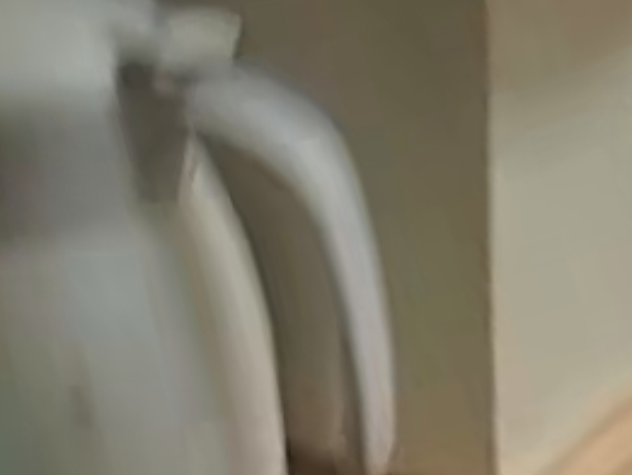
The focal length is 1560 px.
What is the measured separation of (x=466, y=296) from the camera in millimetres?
691

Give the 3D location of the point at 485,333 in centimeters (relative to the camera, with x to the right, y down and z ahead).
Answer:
(7.8, 4.4, 71.1)

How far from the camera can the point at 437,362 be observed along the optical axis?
28.46 inches

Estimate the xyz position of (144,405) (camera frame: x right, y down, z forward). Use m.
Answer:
(-0.053, 0.052, 0.487)

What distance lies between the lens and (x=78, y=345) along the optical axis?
1.538 ft

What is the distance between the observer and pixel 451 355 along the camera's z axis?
0.723 meters

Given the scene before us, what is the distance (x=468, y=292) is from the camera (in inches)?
27.13

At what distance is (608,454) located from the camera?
62.8cm

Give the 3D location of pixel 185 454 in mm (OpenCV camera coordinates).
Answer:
(-42, 69, 502)

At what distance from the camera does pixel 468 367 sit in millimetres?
732

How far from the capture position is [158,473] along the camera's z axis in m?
0.505

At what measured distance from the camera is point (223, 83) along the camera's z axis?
17.97 inches
